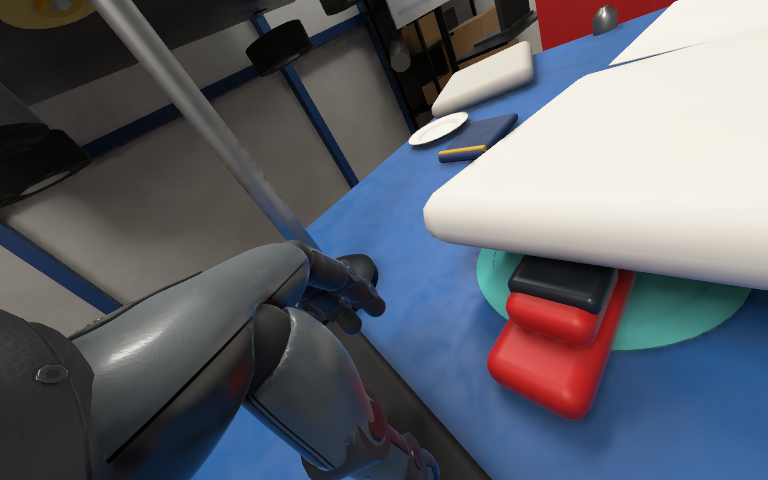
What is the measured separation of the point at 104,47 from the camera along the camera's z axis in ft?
4.142

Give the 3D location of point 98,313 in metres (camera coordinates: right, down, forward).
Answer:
(-1.948, 0.501, 1.937)

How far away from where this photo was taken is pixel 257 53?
1.859 meters

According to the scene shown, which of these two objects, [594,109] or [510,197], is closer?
[510,197]

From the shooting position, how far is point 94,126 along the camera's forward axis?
71.60 inches

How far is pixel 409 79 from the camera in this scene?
297.2 cm

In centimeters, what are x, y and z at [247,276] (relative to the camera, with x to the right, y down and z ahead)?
(-4.2, 1.1, 8.7)

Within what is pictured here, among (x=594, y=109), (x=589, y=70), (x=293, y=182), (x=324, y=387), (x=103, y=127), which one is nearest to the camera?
(x=324, y=387)

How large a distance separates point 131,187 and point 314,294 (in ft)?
8.193

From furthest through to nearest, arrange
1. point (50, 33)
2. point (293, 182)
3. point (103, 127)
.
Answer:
point (293, 182)
point (103, 127)
point (50, 33)

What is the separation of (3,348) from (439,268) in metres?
0.317

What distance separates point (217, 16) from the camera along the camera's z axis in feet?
5.268

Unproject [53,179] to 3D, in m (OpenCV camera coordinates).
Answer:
(-1.648, -0.302, 1.416)

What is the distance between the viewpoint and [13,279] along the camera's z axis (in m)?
1.682

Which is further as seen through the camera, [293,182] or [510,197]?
[293,182]

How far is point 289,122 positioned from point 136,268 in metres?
1.671

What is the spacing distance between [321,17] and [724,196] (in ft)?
11.078

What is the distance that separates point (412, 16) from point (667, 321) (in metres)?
2.227

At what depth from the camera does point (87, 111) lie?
179.1 centimetres

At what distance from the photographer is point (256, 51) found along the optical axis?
1.852 meters

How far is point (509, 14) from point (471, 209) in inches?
82.47

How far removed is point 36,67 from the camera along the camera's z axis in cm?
112.6

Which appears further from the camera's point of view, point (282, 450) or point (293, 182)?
point (293, 182)
